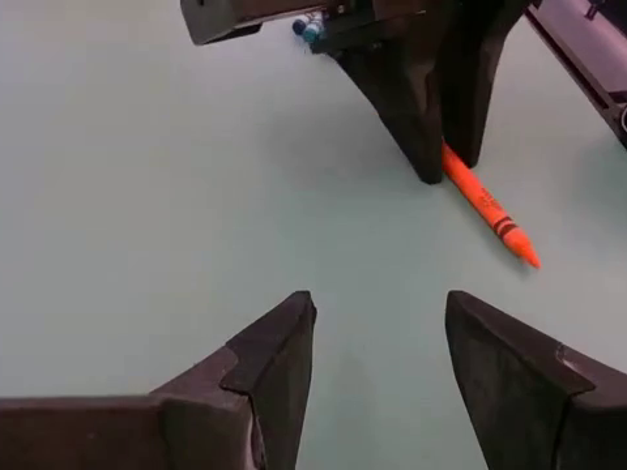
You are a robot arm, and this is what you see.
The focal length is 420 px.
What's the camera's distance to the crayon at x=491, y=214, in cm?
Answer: 18.0 cm, roughly.
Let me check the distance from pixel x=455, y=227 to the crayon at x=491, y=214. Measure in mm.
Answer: approx 17 mm
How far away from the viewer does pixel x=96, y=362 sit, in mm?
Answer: Close to 137 mm.
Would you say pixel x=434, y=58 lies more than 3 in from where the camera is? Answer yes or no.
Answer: yes
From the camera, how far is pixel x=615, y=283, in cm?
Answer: 16.5 cm.
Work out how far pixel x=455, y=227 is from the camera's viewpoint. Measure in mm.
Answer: I'd say 180 mm.
